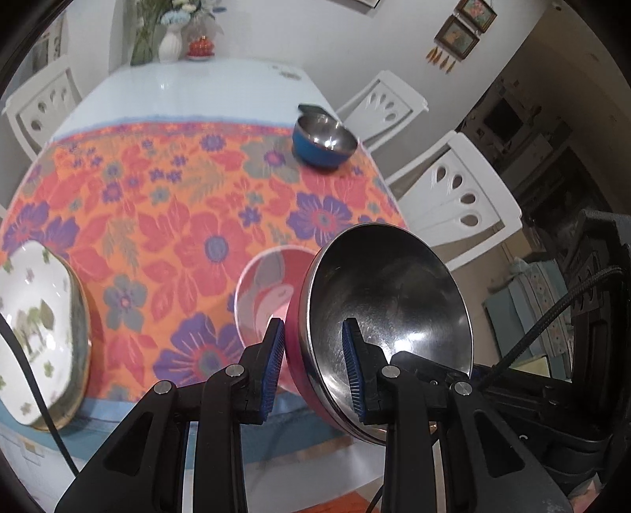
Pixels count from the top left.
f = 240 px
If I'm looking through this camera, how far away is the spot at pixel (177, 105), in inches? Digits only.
15.6
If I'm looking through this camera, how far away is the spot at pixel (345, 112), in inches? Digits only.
35.6
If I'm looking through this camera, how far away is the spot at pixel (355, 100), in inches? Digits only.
33.8
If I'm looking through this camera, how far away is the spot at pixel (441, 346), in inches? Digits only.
5.7
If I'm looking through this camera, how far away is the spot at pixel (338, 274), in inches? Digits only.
6.1
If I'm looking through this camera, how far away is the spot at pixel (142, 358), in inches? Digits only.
7.1
